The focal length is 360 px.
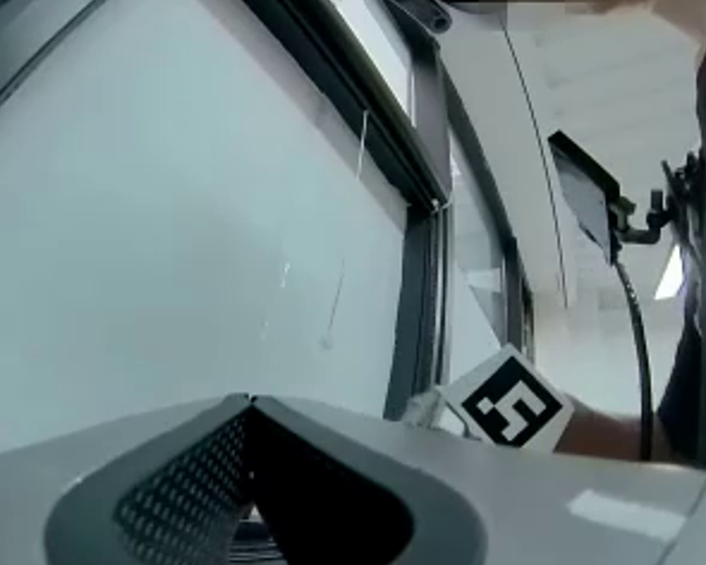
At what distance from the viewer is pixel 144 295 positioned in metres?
0.31

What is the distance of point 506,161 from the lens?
5.279 ft

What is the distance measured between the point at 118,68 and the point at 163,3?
0.443ft

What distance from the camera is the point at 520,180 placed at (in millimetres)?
1699

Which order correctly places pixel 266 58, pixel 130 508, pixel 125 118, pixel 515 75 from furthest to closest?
pixel 515 75, pixel 266 58, pixel 125 118, pixel 130 508

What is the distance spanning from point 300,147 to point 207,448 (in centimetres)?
52.4

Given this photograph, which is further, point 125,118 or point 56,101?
point 125,118

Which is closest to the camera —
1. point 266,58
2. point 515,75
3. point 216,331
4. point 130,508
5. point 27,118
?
point 130,508

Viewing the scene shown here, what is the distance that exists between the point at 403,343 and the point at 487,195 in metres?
1.23

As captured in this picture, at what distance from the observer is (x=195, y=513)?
0.08 m

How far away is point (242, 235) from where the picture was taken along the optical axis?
1.399ft

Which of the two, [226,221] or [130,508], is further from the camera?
[226,221]

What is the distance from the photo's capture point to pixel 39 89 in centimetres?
20.9

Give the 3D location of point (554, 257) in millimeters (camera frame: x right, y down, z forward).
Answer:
(1203, -122, 2145)

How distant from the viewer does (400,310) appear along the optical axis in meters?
0.78

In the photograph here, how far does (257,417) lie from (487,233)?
5.707 feet

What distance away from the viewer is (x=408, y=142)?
0.70m

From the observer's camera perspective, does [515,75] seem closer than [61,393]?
No

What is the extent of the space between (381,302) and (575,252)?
184.1cm

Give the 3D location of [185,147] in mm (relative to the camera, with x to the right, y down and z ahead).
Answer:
(-184, -151, 354)

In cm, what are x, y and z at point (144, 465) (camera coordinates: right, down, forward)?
(-4.1, 4.0, 6.4)

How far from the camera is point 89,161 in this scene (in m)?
0.26

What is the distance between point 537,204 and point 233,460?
2.04 meters
